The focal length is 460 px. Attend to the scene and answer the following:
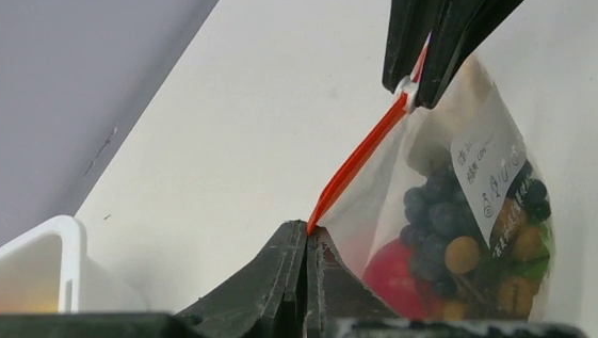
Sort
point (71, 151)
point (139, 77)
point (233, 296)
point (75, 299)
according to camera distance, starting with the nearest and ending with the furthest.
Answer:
point (233, 296) → point (75, 299) → point (71, 151) → point (139, 77)

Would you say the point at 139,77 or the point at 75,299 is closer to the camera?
the point at 75,299

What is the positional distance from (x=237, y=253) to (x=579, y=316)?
34.6 centimetres

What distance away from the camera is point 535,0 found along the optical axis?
0.57m

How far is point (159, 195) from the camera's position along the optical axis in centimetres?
64.9

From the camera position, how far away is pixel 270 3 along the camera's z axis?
0.82 meters

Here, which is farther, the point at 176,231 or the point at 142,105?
the point at 142,105

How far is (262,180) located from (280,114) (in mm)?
108

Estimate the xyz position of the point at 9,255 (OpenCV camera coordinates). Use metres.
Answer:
(-0.289, 0.087, 0.471)

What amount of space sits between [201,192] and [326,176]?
0.18 meters

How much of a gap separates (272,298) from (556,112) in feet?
1.55

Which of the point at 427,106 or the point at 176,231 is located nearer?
the point at 427,106

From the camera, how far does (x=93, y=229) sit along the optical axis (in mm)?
665

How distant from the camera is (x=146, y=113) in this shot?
78.1 centimetres

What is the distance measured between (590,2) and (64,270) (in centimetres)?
63.0

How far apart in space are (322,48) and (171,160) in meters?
0.28

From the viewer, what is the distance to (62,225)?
0.46 meters

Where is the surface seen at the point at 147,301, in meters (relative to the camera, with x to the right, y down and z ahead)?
(-0.178, 0.156, 0.548)

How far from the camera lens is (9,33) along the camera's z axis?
2.144ft

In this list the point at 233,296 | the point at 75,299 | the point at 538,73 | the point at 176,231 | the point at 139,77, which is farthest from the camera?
the point at 139,77

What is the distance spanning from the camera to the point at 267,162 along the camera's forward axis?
598 mm

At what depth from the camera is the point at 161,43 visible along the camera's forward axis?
2.806ft

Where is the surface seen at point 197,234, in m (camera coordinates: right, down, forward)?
(-0.125, 0.081, 0.577)
